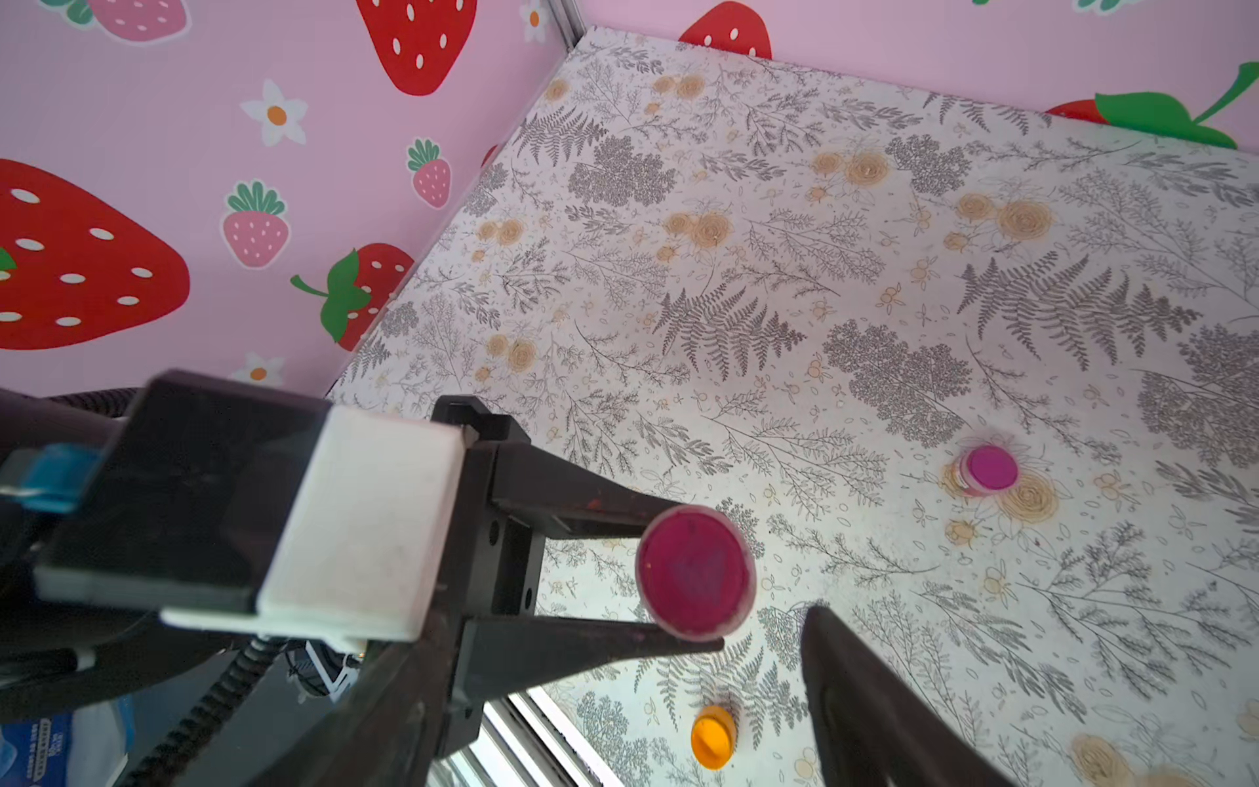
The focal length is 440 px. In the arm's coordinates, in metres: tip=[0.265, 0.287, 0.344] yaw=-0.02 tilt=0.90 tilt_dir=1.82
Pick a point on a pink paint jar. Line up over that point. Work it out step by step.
Pink paint jar: pixel (985, 471)
Where the gripper would land: (654, 628)
Offset right in the picture: about 0.188 m
Offset up in the picture: about 0.084 m
Picture right, in the arm's axes = (cos(yaw), sin(yaw)) = (cos(-0.02), sin(-0.02)) = (1.000, -0.020)
Picture up, in the arm's axes = (-sin(yaw), cos(yaw)) = (0.020, 1.000)
Move = offset right * picture right + offset up * picture up = 0.188 * (1.000, -0.020) + 0.084 * (0.020, 1.000) = (0.190, 0.080) m
Goal = tip + move = (0.265, 0.287) + (0.190, 0.080) = (0.455, 0.367) m
Length of the move = sqrt(0.190^2 + 0.080^2) = 0.206 m
Lined up to begin with (within 0.02 m)? 0.206 >= 0.02, so no
